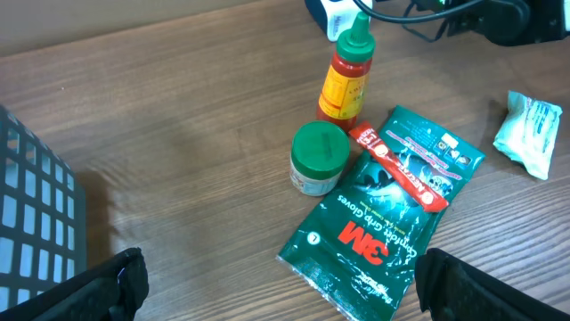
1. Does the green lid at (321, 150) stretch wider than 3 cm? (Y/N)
Y.
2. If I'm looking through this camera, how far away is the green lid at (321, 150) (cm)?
32.4 cm.
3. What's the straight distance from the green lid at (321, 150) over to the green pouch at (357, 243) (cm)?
12.2 cm.
